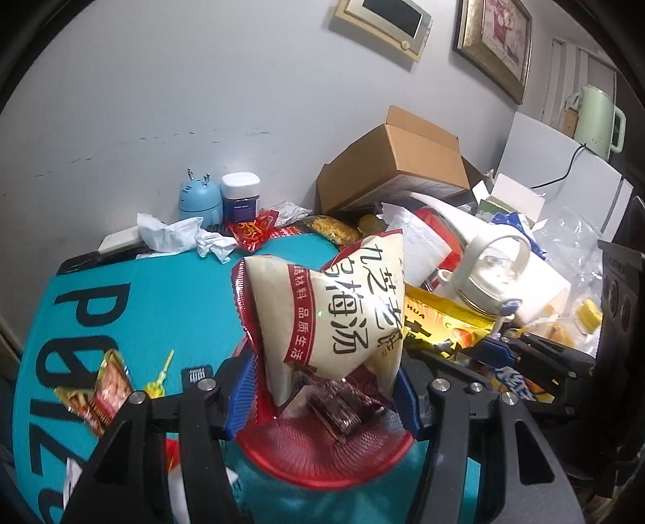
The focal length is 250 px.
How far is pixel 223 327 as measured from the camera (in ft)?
0.948

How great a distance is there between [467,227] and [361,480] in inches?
12.80

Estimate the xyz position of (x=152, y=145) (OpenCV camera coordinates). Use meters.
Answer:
(-0.299, -0.225, 0.320)

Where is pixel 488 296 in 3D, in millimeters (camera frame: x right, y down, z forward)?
(164, 23, 202)

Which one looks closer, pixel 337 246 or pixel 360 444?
pixel 360 444

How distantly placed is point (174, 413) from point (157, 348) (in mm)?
241

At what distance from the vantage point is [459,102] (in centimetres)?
52.7

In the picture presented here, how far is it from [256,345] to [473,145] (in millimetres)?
928

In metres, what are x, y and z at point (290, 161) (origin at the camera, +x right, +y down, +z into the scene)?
(-0.063, -0.228, 0.472)

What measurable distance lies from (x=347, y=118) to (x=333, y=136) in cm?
5.2

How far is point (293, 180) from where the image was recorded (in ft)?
1.647

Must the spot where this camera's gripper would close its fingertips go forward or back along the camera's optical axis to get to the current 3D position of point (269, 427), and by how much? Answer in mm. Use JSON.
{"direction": "forward", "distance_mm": 70}

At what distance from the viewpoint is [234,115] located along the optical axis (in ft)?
1.186

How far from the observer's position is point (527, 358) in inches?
4.77

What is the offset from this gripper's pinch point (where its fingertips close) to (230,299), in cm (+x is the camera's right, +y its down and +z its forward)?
(-12.5, 0.2, 19.4)

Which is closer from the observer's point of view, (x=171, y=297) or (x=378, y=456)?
(x=378, y=456)

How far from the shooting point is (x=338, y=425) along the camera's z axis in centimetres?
19.8

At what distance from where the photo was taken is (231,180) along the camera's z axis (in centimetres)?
40.6

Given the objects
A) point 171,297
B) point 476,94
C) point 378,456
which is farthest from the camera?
point 476,94

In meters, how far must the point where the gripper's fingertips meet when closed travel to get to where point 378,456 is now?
0.129

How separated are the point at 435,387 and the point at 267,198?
495 mm

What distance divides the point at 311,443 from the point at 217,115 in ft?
1.636

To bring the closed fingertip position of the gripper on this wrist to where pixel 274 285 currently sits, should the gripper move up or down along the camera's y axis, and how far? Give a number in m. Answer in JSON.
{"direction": "up", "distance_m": 0.030}

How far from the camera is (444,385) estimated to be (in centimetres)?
7.2

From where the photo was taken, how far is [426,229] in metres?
0.283

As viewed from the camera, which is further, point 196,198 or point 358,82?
point 358,82

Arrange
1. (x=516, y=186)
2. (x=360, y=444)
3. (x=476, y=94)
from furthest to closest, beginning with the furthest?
1. (x=476, y=94)
2. (x=516, y=186)
3. (x=360, y=444)
